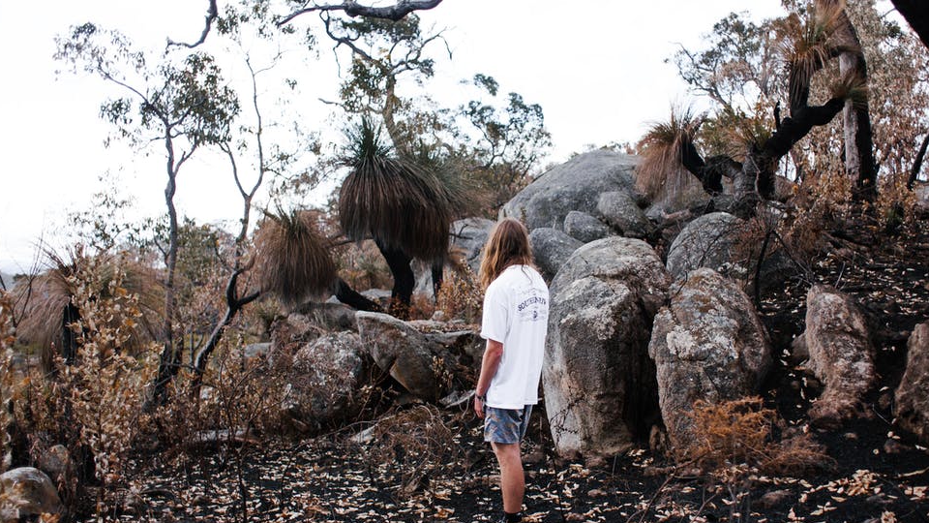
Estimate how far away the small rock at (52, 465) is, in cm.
458.2
